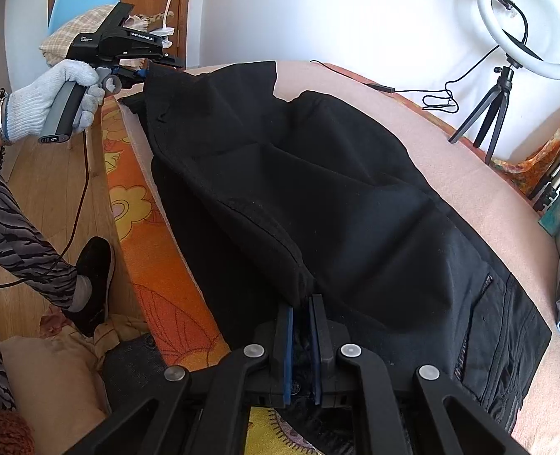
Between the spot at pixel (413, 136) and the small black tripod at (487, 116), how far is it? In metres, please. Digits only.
0.206

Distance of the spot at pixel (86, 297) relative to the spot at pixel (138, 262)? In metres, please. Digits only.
0.387

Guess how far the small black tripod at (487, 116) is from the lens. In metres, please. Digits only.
0.352

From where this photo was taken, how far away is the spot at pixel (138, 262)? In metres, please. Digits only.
0.163

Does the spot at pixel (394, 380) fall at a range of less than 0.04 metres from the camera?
No.

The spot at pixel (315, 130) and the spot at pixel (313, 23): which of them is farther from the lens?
spot at pixel (313, 23)

